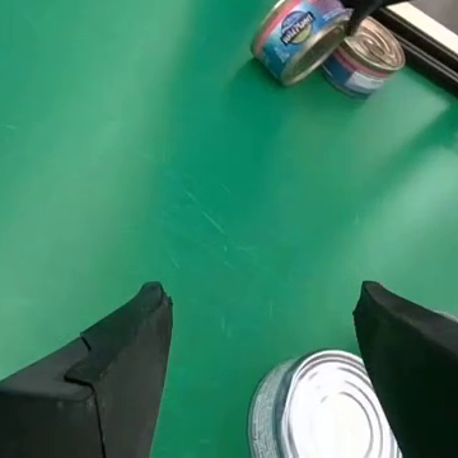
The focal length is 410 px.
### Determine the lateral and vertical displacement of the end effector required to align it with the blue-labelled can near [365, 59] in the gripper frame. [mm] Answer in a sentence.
Move 127 mm right and 79 mm up.

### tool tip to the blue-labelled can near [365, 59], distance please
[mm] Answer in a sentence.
Distance is 368 mm.

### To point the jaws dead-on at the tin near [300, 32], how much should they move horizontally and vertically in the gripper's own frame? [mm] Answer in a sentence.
Move the gripper 54 mm right and 97 mm up.

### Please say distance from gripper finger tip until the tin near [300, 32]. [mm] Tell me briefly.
Looks like 312 mm.

